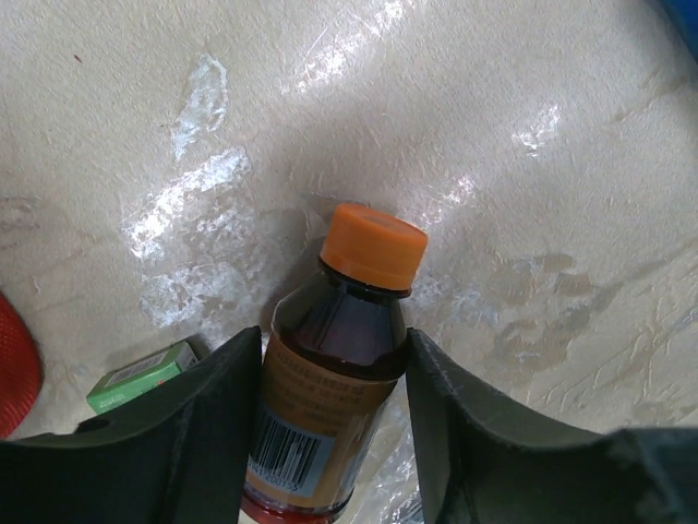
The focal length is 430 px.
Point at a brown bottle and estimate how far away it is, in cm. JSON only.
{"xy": [338, 355], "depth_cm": 11.8}
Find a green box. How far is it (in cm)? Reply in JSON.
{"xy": [120, 386], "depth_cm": 14.2}
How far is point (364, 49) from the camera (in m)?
0.130
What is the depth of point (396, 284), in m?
0.121
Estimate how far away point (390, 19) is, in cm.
12.8
